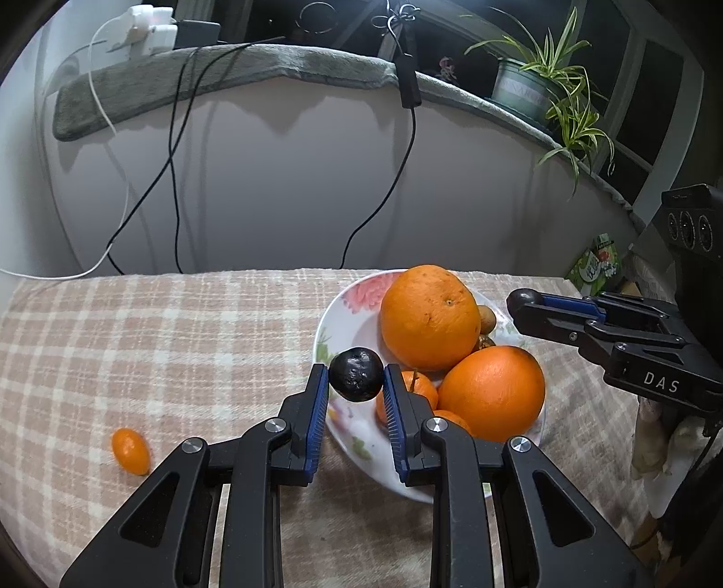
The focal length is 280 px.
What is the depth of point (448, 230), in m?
0.45
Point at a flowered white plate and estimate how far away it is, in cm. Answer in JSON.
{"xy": [344, 299], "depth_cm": 19.1}
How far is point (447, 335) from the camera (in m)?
0.16
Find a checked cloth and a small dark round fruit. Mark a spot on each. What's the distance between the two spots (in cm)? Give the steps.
Checked cloth: pixel (181, 339), depth ≈ 17.0 cm
Small dark round fruit: pixel (357, 380), depth ≈ 11.2 cm
Offset across the image ≈ 12.6 cm
Depth offset = 17.0 - 11.2 = 5.8 cm
Straight-line distance = sqrt(offset across the image^2 + depth offset^2) = sqrt(12.6^2 + 5.8^2) = 13.9 cm
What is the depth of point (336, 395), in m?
0.15
